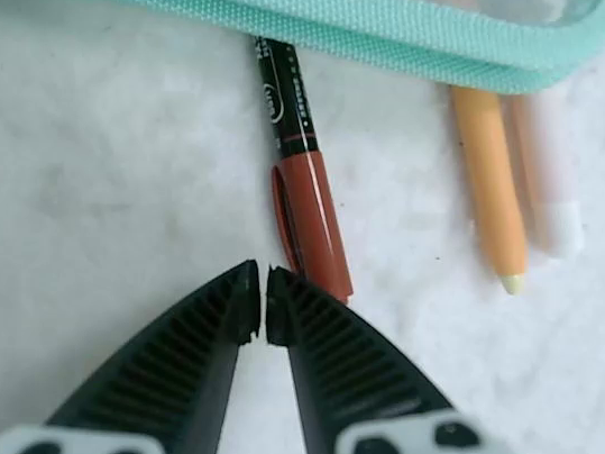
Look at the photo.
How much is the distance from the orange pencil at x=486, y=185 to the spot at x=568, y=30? About 57 mm.
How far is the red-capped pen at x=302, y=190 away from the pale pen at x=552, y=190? About 92 mm.
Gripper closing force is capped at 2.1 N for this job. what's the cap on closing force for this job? The closing force is capped at 2.1 N.
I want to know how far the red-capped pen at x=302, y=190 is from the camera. About 162 mm.
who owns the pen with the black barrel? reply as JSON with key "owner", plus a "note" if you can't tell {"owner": null, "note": "can't tell from the photo"}
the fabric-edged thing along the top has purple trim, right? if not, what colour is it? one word Turquoise
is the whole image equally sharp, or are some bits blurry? Some bits blurry, especially far right
